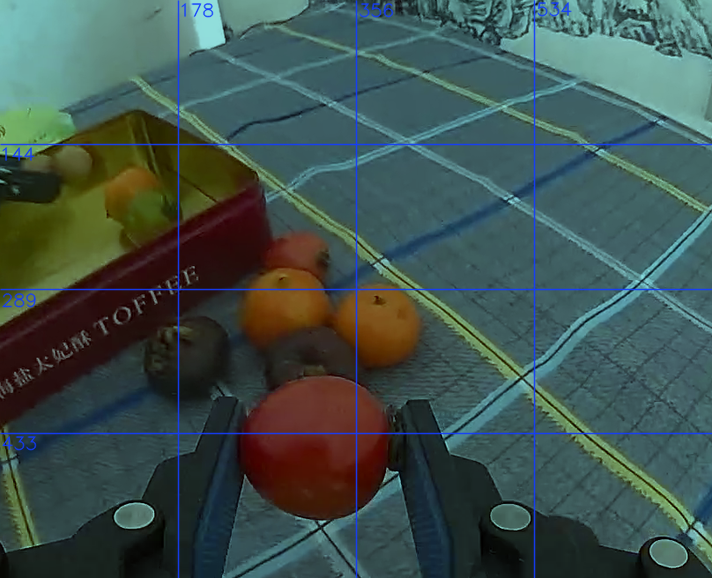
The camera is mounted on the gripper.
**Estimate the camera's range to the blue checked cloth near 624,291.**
about 0.273 m

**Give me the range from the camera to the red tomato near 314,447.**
about 0.106 m

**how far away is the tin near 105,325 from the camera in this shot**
about 0.245 m

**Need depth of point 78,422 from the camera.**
about 0.228 m

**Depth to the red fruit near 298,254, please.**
about 0.271 m

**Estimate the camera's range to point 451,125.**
about 0.423 m

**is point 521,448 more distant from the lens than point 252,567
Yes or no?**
yes

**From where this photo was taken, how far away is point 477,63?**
about 0.534 m

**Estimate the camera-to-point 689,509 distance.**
about 0.178 m

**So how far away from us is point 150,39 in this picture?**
about 1.053 m

